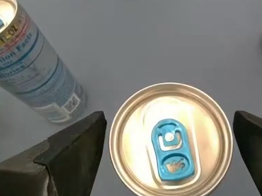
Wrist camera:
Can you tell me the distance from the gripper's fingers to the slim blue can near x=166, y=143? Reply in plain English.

The Euclidean distance from the gripper fingertips to the slim blue can near x=166, y=143 is 0.018 metres.

